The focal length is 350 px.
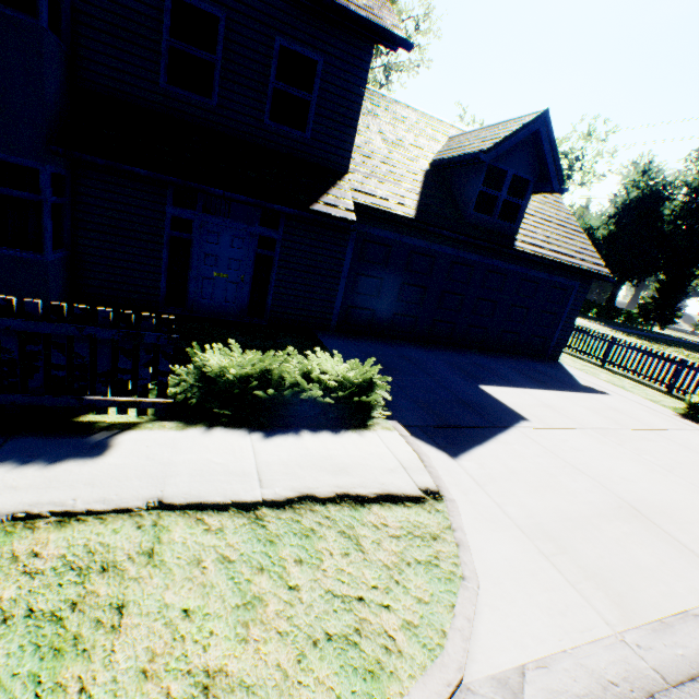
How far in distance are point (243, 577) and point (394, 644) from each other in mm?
1124

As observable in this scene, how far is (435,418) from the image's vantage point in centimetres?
600

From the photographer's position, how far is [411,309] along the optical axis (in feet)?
34.9

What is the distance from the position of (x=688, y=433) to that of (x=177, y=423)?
37.1 ft

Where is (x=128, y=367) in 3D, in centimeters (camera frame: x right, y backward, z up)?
(-244, -385, -20)

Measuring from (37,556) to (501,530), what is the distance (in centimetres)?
394

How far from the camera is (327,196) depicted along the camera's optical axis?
25.7 feet

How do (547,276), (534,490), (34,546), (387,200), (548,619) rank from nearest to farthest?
(34,546) < (548,619) < (534,490) < (387,200) < (547,276)

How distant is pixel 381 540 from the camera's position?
10.2ft

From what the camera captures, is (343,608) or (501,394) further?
(501,394)

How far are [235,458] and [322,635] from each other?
1909 mm

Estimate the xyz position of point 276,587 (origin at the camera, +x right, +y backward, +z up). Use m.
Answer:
(-0.52, -2.49, -1.69)

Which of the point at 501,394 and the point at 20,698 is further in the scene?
the point at 501,394

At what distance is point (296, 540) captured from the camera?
2.90 metres

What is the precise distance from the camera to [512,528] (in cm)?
374

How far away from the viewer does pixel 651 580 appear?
11.5ft

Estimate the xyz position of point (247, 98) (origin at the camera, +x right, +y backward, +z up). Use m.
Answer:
(-2.15, -7.36, 5.28)

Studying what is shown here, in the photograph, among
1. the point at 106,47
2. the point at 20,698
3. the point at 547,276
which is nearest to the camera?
the point at 20,698

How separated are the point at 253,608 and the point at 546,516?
3406mm

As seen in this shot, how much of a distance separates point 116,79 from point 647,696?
10721mm

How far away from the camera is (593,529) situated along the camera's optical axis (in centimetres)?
403

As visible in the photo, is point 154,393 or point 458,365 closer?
point 154,393

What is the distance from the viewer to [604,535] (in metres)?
3.97
